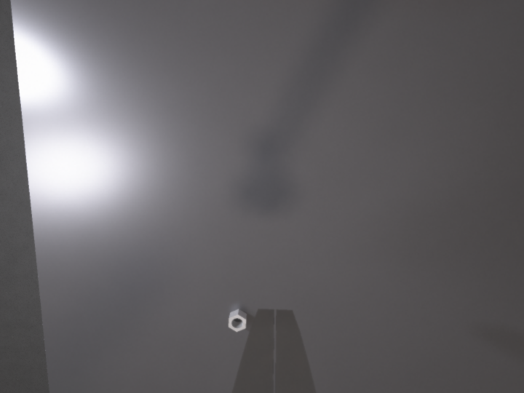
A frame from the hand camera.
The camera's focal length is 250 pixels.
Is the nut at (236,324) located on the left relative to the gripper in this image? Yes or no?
yes

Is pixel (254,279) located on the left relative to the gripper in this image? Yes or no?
yes

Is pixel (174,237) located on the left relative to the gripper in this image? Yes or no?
yes

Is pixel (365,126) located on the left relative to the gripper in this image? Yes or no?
no

